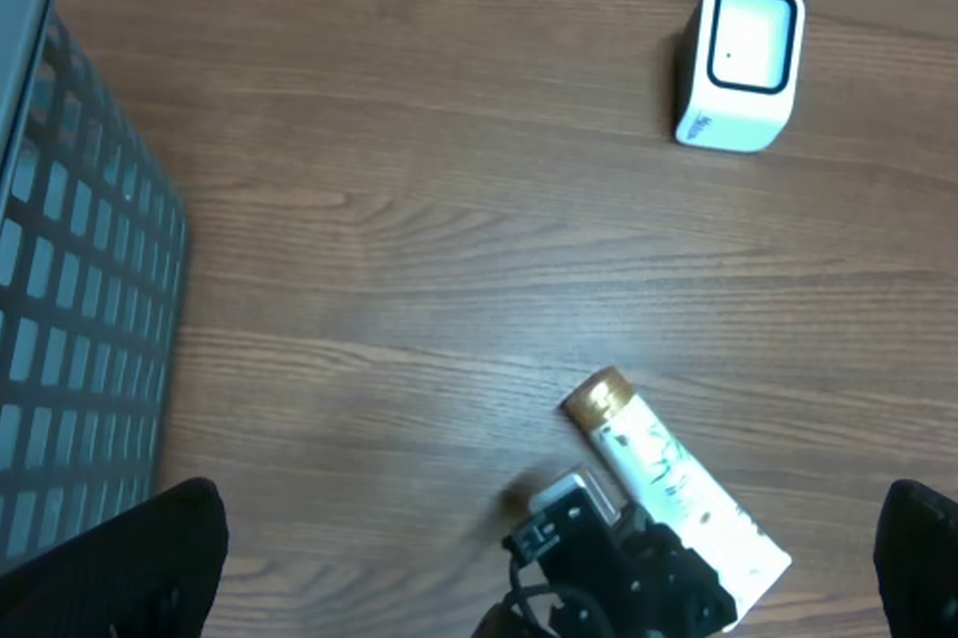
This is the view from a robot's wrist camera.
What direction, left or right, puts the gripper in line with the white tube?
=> Right
